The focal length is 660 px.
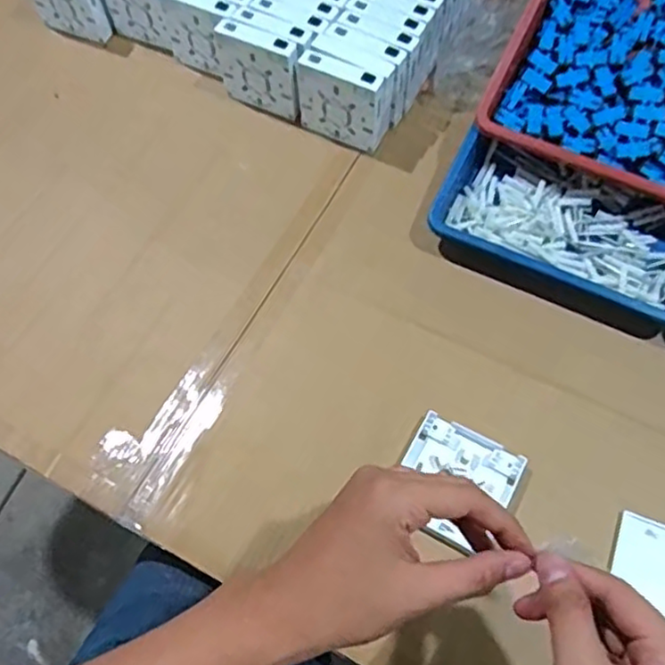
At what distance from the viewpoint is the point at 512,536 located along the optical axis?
0.356 m

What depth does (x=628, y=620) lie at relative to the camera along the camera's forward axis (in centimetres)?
31.8

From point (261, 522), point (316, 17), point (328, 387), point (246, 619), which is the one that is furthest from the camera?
point (316, 17)

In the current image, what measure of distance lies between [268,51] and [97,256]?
0.266m

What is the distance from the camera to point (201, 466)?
0.539 meters

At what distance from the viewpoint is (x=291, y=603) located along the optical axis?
33.6 centimetres

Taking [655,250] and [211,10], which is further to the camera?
[211,10]

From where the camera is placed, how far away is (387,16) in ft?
2.164

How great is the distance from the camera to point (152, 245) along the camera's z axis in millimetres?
661

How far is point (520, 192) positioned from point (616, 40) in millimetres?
164

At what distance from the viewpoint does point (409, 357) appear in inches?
24.34

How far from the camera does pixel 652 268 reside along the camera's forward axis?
1.936 feet

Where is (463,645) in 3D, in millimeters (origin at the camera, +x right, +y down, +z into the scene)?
(93, 223, 467)

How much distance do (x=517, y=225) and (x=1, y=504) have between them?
1103 mm

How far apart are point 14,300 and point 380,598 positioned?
0.468m

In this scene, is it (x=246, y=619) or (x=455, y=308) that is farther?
(x=455, y=308)

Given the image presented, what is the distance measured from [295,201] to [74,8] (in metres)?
0.364

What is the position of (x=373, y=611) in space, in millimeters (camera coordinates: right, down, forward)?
(21, 140, 330)

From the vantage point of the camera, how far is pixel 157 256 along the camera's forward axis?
0.655m

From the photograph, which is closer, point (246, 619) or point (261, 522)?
point (246, 619)

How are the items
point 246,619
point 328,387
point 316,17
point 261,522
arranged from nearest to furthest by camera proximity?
point 246,619
point 261,522
point 328,387
point 316,17

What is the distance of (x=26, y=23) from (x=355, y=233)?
51.2 centimetres

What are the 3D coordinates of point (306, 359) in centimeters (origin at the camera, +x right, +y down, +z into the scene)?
(-2.4, 2.5, 59.5)
